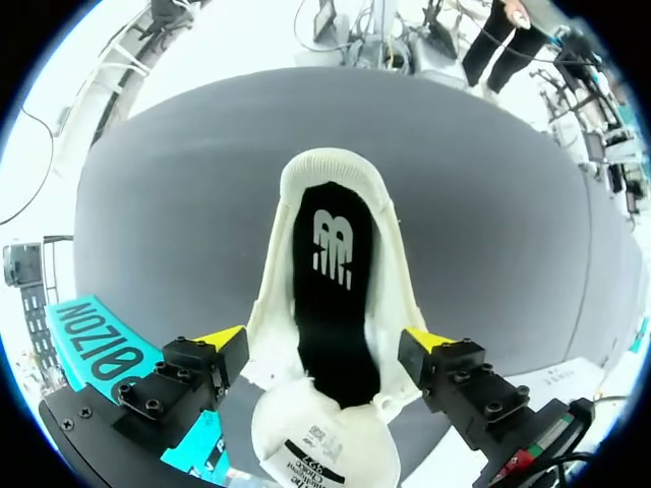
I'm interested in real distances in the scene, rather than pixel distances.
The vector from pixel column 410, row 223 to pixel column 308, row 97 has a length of 17.6 centimetres.
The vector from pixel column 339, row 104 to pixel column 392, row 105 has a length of 5.7 centimetres.
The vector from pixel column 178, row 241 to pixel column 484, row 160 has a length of 37.0 centimetres.
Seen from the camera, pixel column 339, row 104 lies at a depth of 19.2 centimetres.
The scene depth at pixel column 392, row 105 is 18.6 centimetres.
